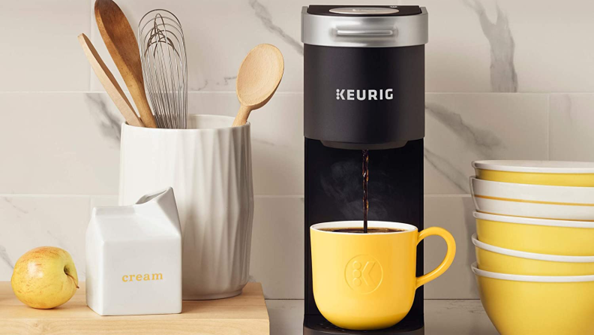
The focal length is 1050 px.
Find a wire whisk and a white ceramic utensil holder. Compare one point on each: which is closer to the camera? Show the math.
Wire whisk: at (165, 67), depth ≈ 110.0 cm
White ceramic utensil holder: at (199, 196), depth ≈ 98.3 cm
Depths: 98.3 < 110.0
Closer to the camera: white ceramic utensil holder
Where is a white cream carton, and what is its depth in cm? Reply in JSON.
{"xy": [136, 257], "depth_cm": 93.1}
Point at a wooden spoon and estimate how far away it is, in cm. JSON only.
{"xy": [109, 82], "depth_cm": 97.7}
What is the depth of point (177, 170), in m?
0.977
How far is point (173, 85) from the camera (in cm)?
107.1
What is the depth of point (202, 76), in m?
1.118
